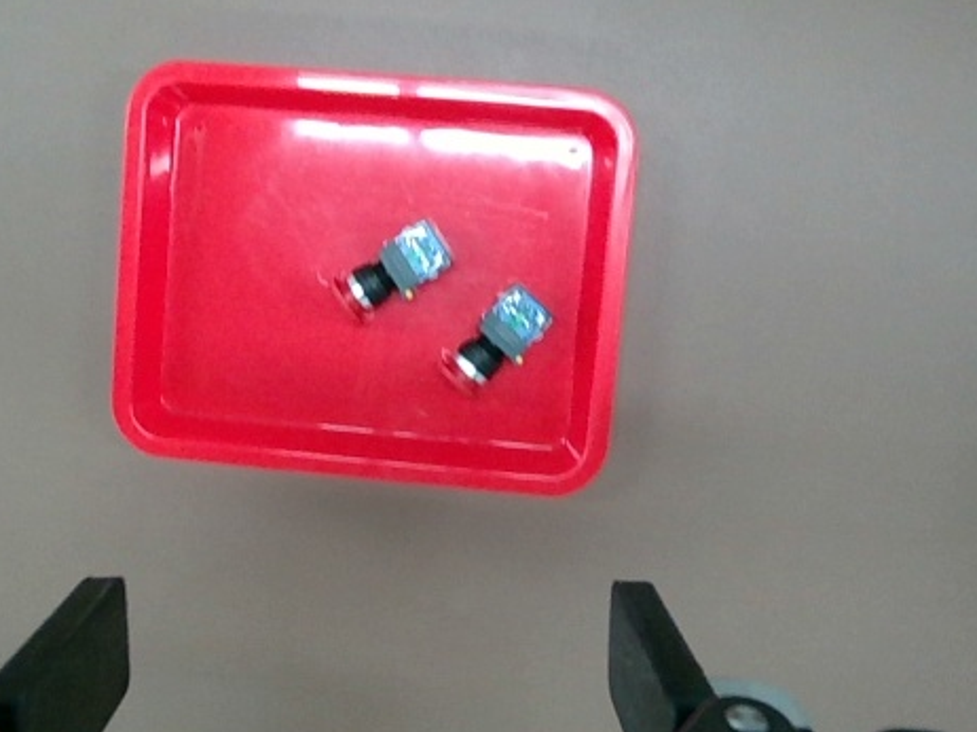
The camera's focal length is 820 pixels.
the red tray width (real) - 0.333 meters
